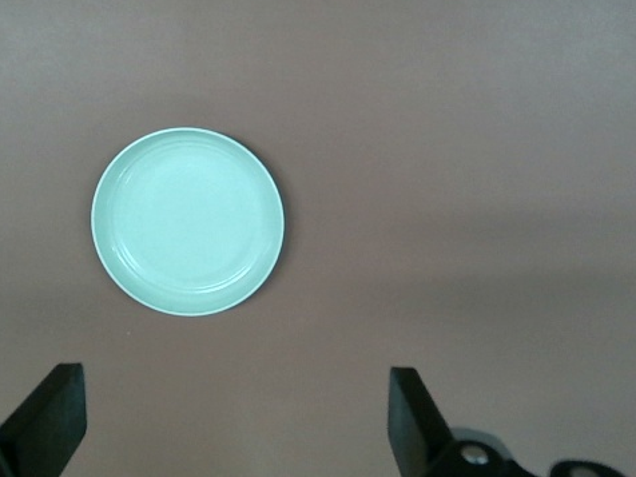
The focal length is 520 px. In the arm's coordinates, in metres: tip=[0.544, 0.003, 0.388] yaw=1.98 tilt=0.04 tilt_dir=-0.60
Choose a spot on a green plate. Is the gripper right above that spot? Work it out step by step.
Green plate: pixel (189, 221)
Going straight down, the gripper lands at: (273, 199)
Gap right in the picture ≈ -0.090 m
Gap up in the picture ≈ -0.025 m
Picture right, in the arm's axes = (cos(yaw), sin(yaw)) = (cos(1.98), sin(1.98)) = (-0.398, 0.917)
Picture up, in the arm's axes = (-sin(yaw), cos(yaw)) = (-0.917, -0.398)
Move = gap right * picture right + gap up * picture up = -0.090 * (-0.398, 0.917) + (-0.025) * (-0.917, -0.398) = (0.059, -0.073) m
Goal = tip + move = (0.544, 0.003) + (0.059, -0.073) = (0.603, -0.070) m
Distance to move = sqrt(0.059^2 + (-0.073)^2) = 0.094 m
Lined up (within 0.02 m)? 0.094 >= 0.02, so no
